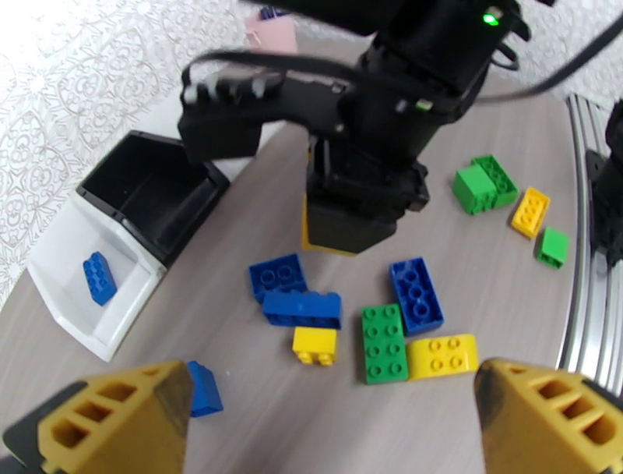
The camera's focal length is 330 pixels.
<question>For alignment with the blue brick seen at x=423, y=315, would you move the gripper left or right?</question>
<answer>Right.</answer>
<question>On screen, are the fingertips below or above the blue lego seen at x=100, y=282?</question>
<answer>Below.</answer>
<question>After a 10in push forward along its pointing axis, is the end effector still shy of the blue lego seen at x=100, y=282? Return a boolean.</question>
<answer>False</answer>
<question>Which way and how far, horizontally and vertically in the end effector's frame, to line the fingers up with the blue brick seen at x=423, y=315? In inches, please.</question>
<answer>Right by 3.1in, down by 3.9in.</answer>
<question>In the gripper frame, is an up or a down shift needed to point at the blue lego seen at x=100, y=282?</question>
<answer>Down.</answer>
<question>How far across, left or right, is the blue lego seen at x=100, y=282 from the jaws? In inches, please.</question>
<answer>Left by 10.3in.</answer>
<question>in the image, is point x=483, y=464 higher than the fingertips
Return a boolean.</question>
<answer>False.</answer>
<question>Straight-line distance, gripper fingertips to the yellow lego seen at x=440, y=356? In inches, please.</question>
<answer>About 6.8in.</answer>
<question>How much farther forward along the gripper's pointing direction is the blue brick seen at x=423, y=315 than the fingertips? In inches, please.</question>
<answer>About 5.3in.</answer>
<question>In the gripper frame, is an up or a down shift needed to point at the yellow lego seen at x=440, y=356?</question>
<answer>Down.</answer>
